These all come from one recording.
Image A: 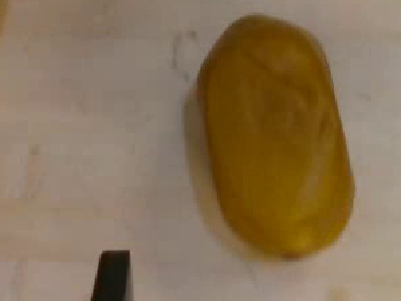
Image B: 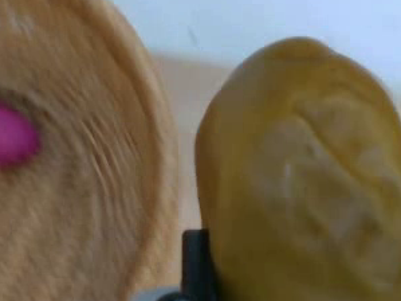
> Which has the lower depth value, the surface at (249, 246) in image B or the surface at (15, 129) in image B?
the surface at (249, 246) in image B
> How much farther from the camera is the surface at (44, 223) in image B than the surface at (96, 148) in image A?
0.062 m
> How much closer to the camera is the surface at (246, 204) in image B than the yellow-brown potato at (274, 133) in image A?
0.128 m
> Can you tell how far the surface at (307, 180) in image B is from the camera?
0.153 m
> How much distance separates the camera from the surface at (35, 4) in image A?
0.357 m
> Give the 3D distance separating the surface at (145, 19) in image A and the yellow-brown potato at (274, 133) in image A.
0.098 m
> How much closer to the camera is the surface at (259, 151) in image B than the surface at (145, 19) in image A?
0.196 m
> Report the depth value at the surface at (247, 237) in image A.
0.297 m
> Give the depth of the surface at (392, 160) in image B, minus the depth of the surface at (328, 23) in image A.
-0.187 m
